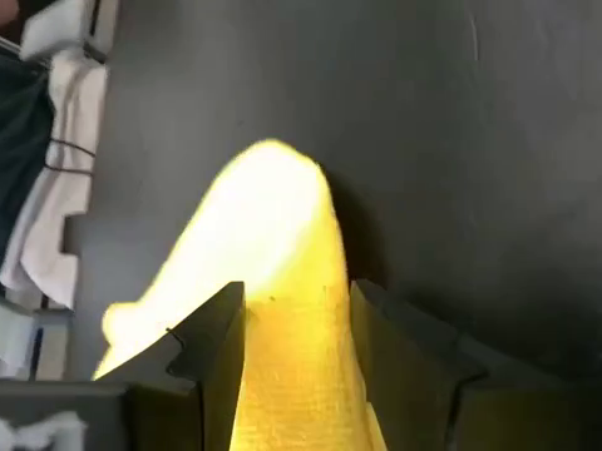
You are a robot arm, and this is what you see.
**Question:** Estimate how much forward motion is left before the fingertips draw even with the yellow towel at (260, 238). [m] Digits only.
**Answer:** 0.021

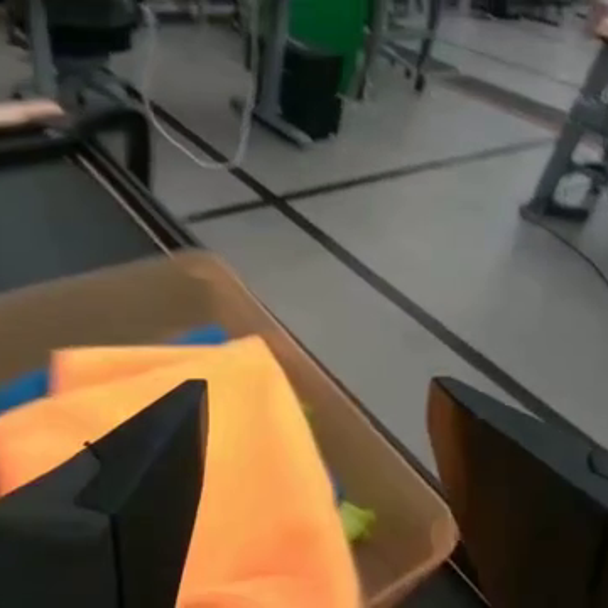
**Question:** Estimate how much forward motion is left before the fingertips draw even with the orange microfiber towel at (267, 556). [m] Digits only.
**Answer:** 0.069

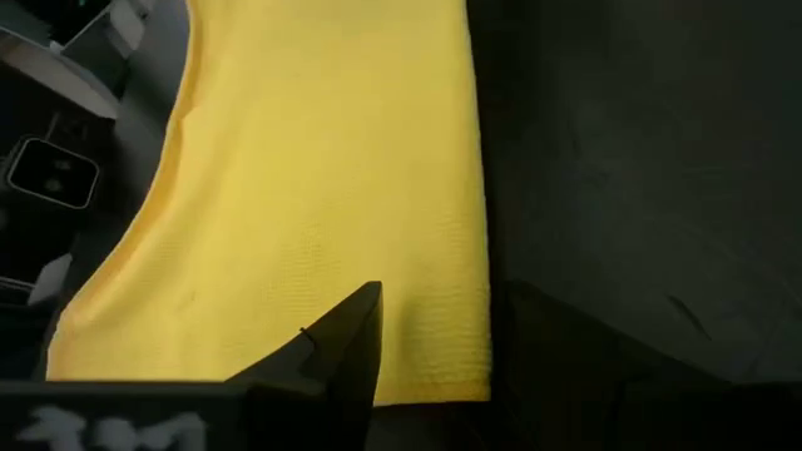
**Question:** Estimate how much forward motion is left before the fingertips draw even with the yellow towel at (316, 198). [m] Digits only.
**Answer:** 0.054

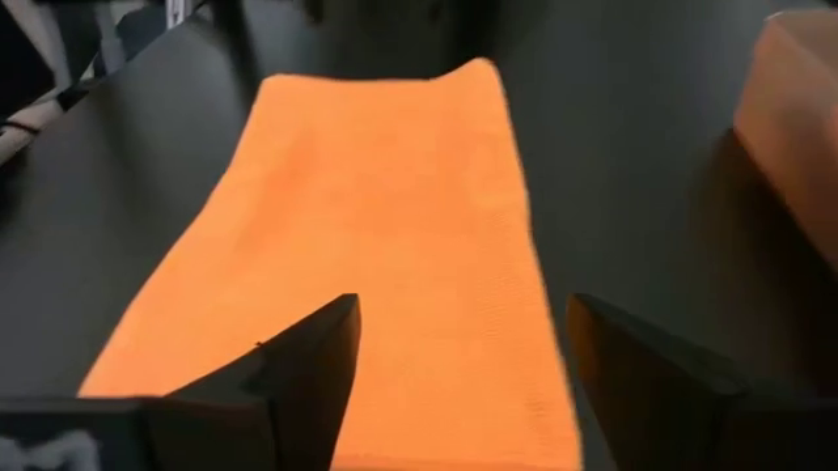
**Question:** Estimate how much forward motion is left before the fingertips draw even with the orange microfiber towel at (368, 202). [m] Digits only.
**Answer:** 0.156

